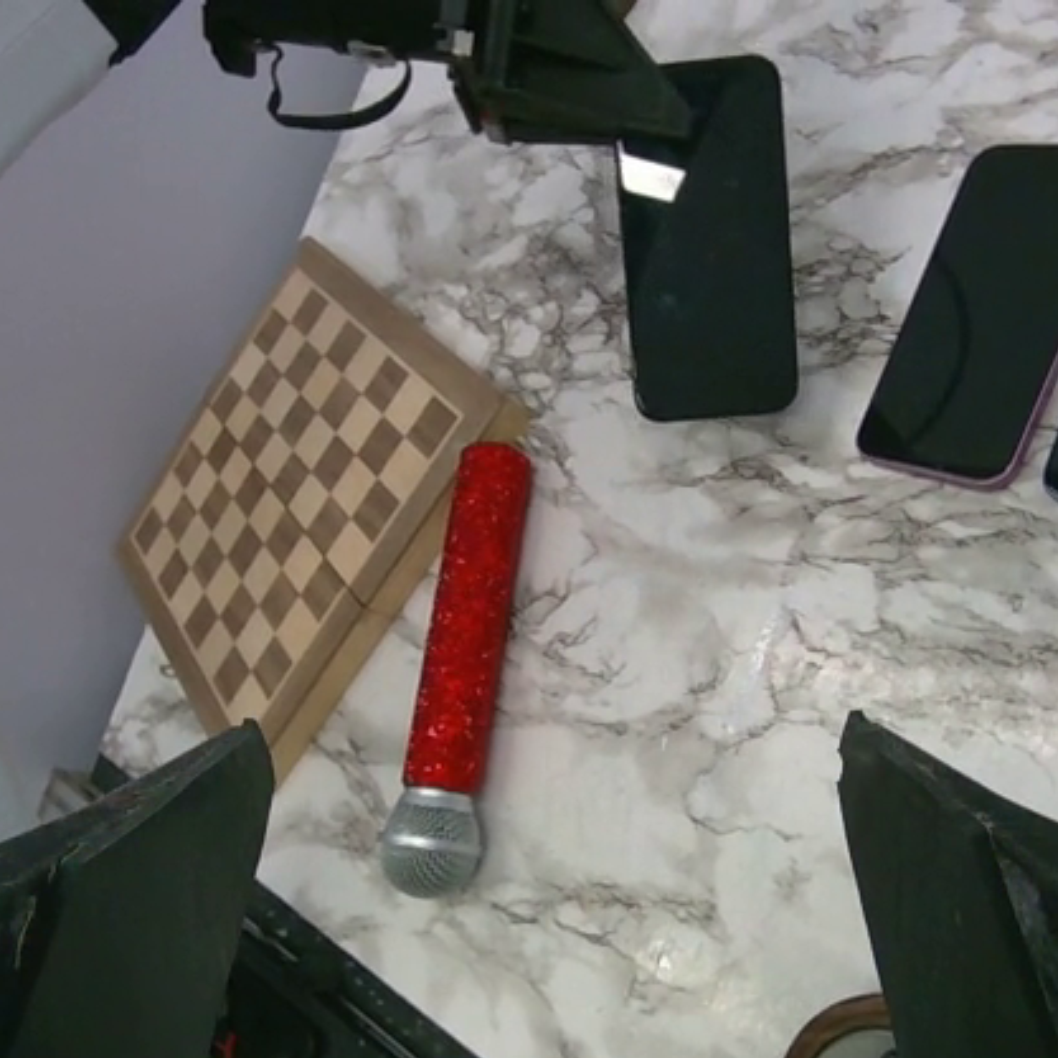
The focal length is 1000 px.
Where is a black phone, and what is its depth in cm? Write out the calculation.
Location: (706, 196)
Endpoints: (695, 62), (717, 416)
Size in the image = √((717 − 695)² + (416 − 62)²) = 355 px
True size ≈ 14.6 cm
Depth = focal length × true size / size in the image = 1000 × 14.6 / 355 = 41.1 cm
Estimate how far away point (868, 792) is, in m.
0.13
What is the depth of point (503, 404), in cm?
55.2
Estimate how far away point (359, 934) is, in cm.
54.3
